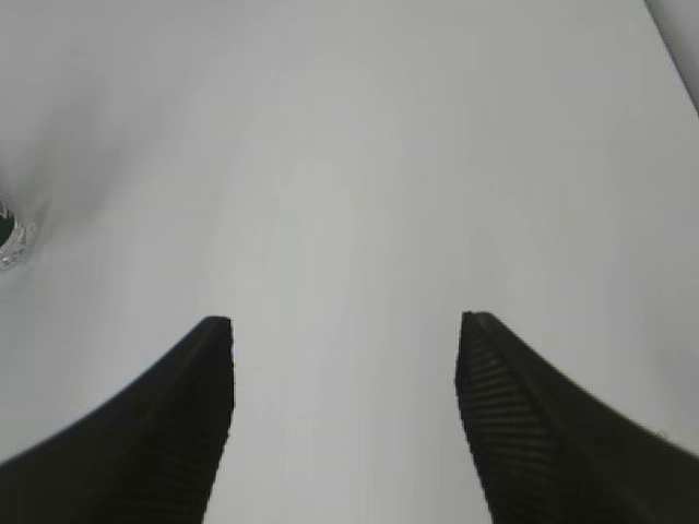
How far away from the viewer does point (358, 451) sit? Estimated at 38.8 centimeters.
Camera distance of point (684, 288)? Somewhere near 43.7 centimeters.
distance camera point (103, 176) About 53.1 centimeters.
closest to cam between point (111, 98) and point (494, 472)? Closer: point (494, 472)
How far back from the lens is point (245, 225)? It's 49.3 centimeters away.
How far from the camera would you say point (492, 309) is? 43.8 centimeters or so.
